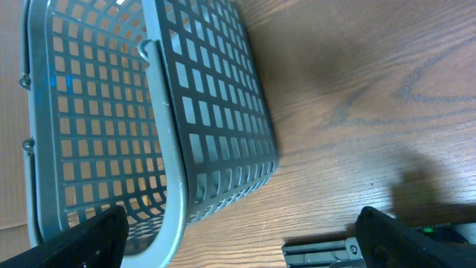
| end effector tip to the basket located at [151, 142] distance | 372 millimetres |
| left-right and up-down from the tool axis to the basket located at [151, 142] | left 158 millimetres, down 131 millimetres |
